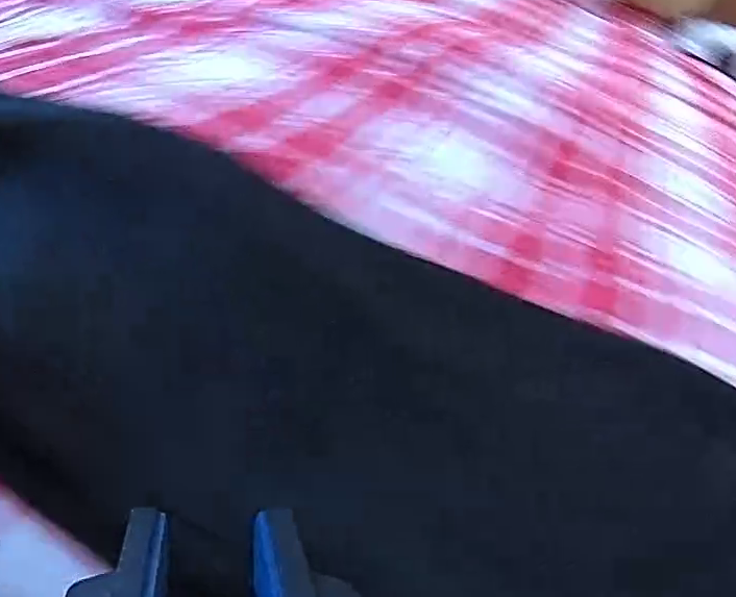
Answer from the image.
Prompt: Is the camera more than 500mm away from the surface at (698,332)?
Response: nope

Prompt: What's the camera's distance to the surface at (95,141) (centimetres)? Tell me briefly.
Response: The surface at (95,141) sits 23.9cm from the camera.

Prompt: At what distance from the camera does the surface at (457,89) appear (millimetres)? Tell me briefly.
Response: Looking through the camera, the surface at (457,89) is about 469mm away.

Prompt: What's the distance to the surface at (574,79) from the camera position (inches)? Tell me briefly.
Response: Measured from the camera, the surface at (574,79) is 24.9in away.

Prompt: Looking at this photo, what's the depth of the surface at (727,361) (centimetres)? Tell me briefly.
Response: In camera coordinates, the surface at (727,361) has a depth of 24.3cm.

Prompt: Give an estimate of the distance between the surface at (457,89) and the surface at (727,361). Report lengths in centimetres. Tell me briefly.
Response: The real-world distance between the surface at (457,89) and the surface at (727,361) is approximately 30.0cm.

